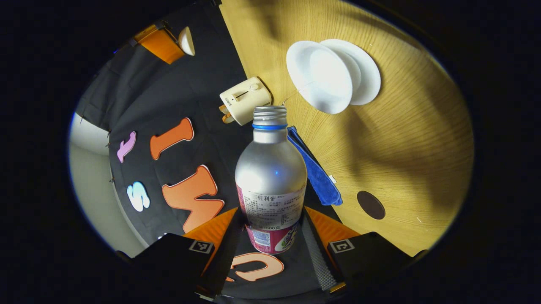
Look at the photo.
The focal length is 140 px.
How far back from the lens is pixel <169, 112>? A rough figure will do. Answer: 487 mm
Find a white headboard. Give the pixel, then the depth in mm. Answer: I don't see a white headboard.
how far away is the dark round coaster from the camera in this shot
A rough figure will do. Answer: 214 mm
